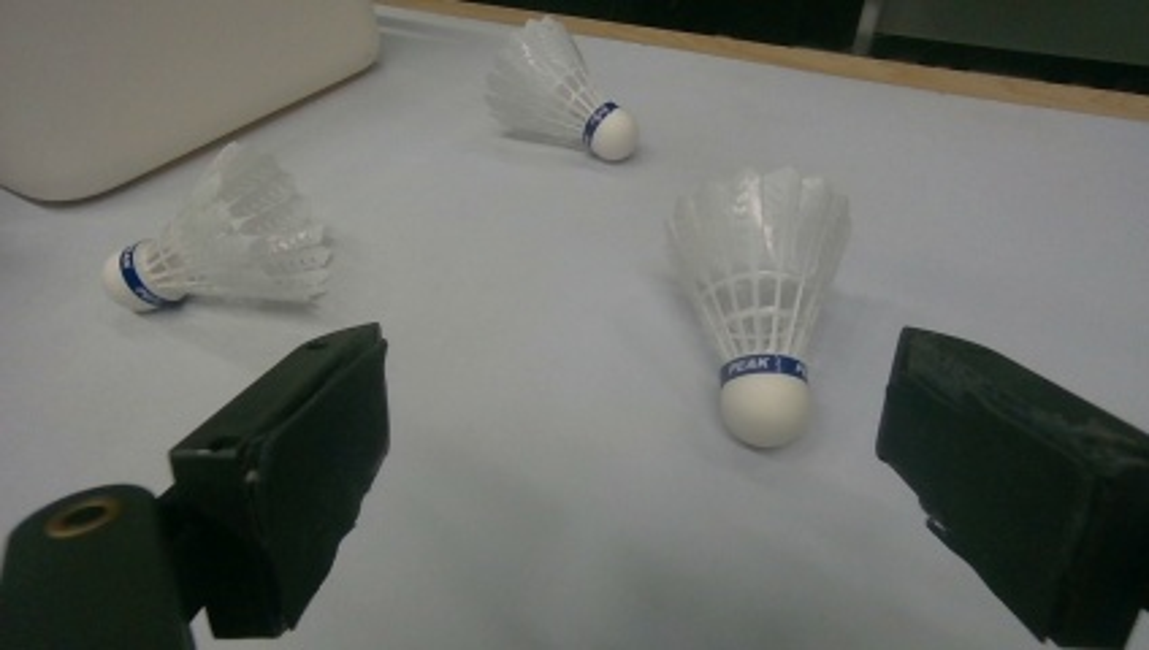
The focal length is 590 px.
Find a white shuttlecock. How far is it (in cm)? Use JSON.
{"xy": [760, 228], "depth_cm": 18.3}
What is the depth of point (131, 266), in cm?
22.4
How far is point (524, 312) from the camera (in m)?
0.23
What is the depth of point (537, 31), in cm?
30.7
